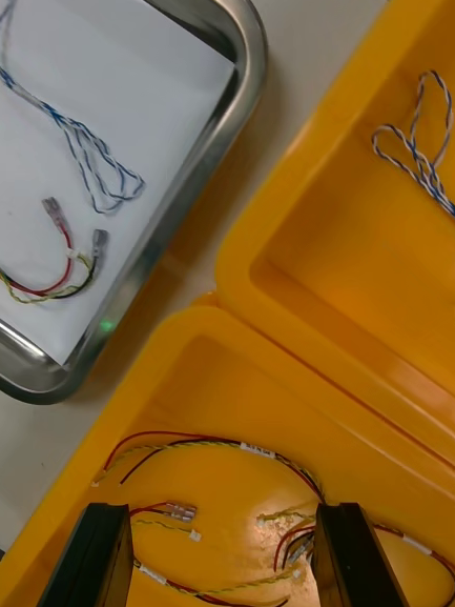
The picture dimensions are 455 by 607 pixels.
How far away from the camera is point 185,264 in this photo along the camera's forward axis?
0.846ft

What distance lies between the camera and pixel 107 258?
0.848ft

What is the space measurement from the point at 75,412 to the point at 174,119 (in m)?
0.208

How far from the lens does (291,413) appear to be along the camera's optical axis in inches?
10.70

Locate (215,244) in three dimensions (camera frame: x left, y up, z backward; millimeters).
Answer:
(7, 35, -252)

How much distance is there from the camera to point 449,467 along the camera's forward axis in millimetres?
201

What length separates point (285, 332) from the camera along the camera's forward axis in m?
0.192

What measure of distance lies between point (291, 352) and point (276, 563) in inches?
7.96

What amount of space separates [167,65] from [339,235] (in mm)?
133

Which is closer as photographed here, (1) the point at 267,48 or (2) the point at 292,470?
(1) the point at 267,48

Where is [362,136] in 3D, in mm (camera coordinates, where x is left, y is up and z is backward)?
(-72, 90, -225)

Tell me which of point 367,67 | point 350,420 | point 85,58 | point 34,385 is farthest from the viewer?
point 34,385

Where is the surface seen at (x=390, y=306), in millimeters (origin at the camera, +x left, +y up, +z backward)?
(-97, -2, -247)

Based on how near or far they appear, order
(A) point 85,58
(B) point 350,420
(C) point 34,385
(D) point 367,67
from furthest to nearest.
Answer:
(C) point 34,385 > (A) point 85,58 > (B) point 350,420 > (D) point 367,67

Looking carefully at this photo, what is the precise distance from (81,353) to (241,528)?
0.174 metres

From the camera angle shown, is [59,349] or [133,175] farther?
[59,349]

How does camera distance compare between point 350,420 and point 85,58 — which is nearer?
point 350,420

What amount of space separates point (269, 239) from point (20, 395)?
0.617ft

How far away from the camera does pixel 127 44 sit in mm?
227

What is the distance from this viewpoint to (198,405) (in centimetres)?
27.8

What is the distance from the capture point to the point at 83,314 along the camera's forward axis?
0.270m

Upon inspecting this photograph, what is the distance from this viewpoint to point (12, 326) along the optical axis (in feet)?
0.915

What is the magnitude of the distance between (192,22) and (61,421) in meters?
0.267
